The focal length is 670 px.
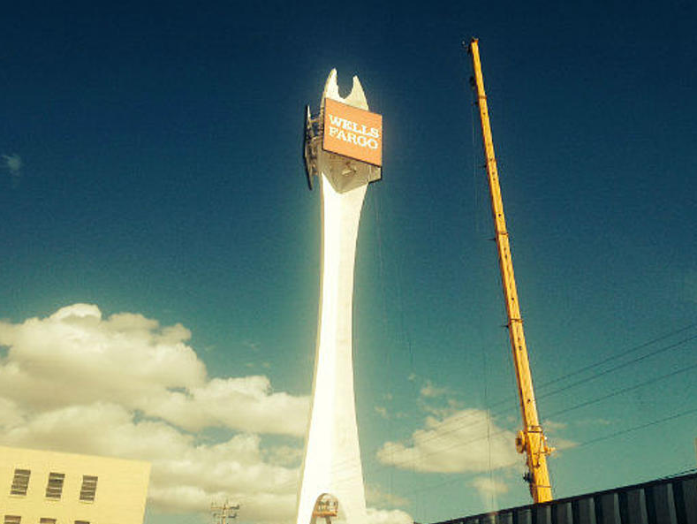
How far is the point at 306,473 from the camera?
129 feet

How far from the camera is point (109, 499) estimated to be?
156 ft

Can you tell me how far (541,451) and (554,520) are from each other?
1125 centimetres

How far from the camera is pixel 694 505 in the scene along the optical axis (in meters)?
25.6

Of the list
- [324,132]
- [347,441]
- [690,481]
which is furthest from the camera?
[324,132]

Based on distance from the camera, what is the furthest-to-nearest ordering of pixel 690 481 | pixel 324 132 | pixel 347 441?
pixel 324 132, pixel 347 441, pixel 690 481

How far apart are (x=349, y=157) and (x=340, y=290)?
10.4m

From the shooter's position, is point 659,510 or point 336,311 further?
point 336,311

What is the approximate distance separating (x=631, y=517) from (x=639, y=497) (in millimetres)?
955

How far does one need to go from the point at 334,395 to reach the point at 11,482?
24.0 metres

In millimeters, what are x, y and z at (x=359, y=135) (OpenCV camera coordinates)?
(782, -9542, 50721)

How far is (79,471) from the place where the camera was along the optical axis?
47480mm

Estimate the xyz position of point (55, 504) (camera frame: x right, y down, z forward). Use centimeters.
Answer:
(-2065, 1702, 4599)

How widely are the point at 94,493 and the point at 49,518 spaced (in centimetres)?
333

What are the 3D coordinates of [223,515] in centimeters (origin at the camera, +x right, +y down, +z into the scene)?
(-1343, 2710, 7028)

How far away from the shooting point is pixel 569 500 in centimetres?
3142

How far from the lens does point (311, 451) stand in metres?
39.6

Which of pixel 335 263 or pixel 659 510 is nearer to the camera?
pixel 659 510

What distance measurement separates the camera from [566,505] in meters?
31.5

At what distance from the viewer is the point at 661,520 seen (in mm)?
26820

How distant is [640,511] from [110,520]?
35.8 meters

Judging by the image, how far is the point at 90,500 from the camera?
46.9 m

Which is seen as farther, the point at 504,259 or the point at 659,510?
the point at 504,259
